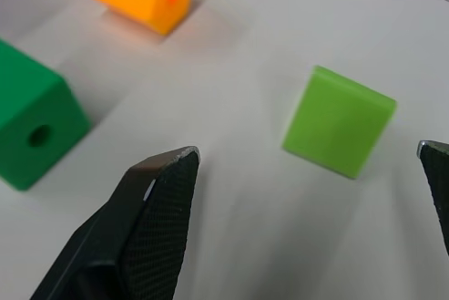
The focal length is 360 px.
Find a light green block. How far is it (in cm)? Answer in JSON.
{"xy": [338, 121], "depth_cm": 11.1}
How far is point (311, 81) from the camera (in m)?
0.106
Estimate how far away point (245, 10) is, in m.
0.157
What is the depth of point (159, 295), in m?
0.071
